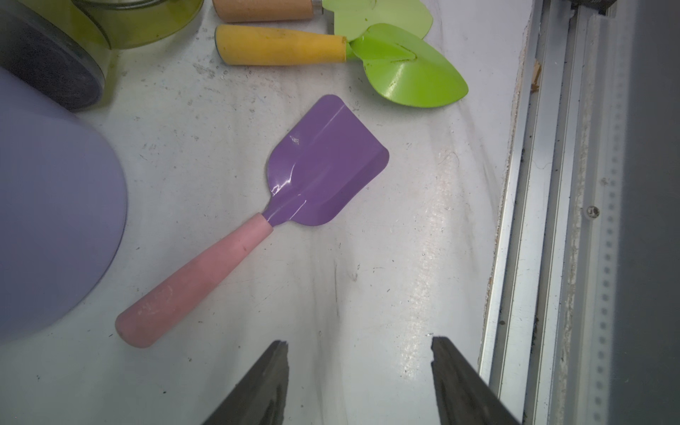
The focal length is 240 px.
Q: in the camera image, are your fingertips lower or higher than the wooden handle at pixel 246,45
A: Lower.
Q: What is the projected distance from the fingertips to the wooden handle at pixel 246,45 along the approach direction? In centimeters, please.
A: 15 cm.
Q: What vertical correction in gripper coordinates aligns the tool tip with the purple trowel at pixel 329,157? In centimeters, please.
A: 4 cm up.
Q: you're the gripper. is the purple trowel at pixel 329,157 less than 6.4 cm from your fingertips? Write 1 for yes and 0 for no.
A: 0
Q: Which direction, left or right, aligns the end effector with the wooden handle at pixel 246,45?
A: Left.
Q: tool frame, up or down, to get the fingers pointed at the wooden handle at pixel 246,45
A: Up.
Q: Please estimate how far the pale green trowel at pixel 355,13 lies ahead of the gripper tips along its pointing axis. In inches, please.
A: 7 in.
